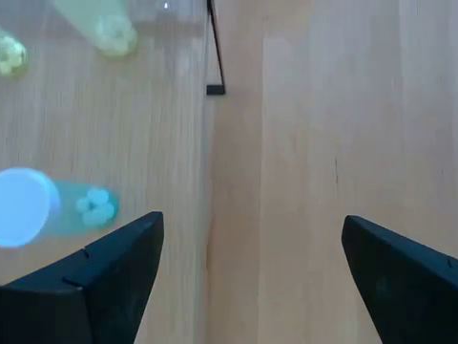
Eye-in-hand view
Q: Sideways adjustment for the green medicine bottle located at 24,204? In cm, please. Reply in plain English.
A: Approximately 8.3 cm left.
